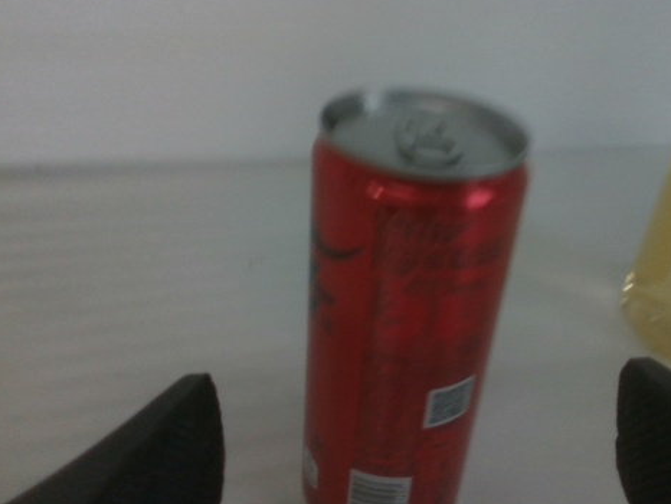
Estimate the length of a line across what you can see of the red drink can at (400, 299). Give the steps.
Real size ≈ 5.5 cm
Edges: (310, 297), (499, 303)
Apparent size = √((499 − 310)² + (303 − 297)²) = 189 px
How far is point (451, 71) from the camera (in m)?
0.484
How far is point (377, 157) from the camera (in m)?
0.160
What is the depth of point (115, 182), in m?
0.437
